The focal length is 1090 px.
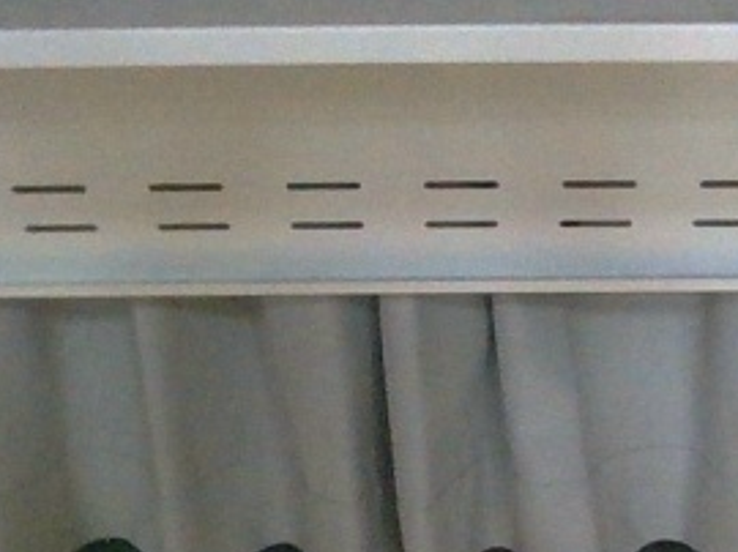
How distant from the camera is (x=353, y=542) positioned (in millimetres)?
870

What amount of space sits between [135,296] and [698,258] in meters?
0.400

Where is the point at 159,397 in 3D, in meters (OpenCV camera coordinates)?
(-0.157, 0.093, 0.826)

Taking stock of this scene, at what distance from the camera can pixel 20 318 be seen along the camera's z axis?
0.846 metres

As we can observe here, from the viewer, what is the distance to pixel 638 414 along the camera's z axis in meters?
0.835

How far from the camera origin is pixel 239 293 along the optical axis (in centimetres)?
78.4

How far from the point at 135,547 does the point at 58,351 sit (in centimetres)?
22.2

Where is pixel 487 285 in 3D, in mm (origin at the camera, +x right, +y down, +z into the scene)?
(81, 7, 744)

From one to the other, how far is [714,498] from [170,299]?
445mm

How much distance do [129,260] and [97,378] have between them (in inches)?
5.85

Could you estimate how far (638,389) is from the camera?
83.7 centimetres

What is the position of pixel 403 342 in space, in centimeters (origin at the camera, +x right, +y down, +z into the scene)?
(2.5, 4.9, 78.4)

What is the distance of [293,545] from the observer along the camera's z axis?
982 millimetres

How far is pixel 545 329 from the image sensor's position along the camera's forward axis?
0.812 metres

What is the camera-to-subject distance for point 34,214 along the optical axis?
2.476ft

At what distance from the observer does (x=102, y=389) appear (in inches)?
34.75
